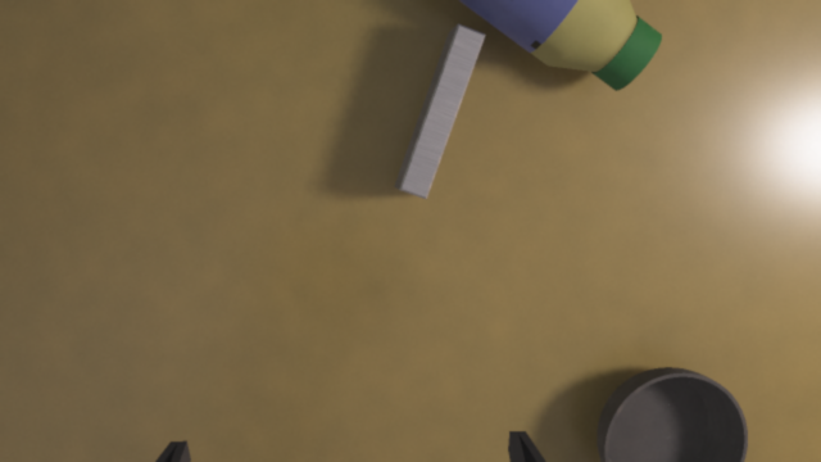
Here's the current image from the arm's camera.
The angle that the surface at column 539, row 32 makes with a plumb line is 35 degrees.
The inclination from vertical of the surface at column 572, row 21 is 65 degrees.
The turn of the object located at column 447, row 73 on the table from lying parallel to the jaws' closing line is 69 degrees.
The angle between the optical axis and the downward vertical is 9 degrees.
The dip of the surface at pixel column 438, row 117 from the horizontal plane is 0 degrees.
